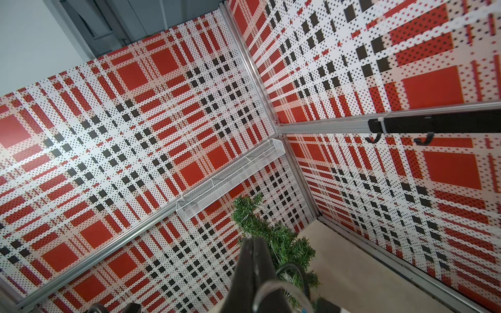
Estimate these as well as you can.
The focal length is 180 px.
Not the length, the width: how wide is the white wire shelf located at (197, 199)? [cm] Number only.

8.8

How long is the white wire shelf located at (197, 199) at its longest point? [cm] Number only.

45.5

